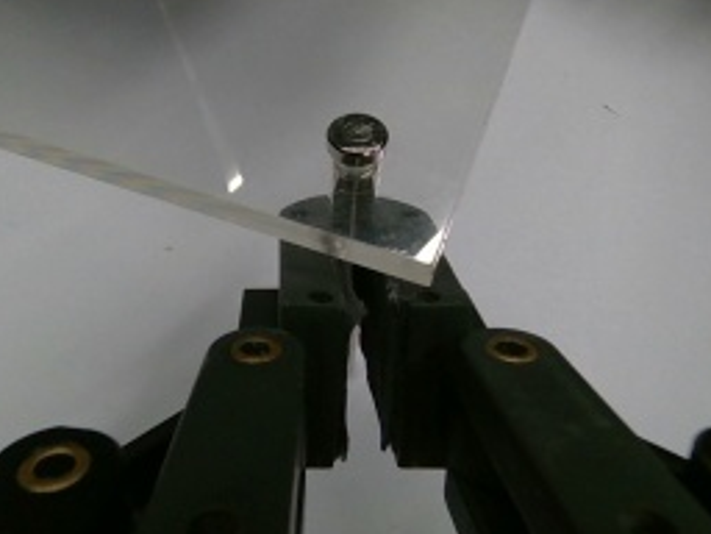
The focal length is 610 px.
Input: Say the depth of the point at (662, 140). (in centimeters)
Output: The camera is 20.6cm from the point at (662, 140).
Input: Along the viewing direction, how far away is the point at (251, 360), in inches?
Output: Roughly 2.8in.
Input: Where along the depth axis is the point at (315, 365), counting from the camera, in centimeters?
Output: Around 8.0cm.
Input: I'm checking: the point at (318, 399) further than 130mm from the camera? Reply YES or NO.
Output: NO
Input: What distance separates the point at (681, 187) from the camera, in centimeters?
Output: 19.5cm from the camera.
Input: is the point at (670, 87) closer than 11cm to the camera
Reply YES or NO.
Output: NO
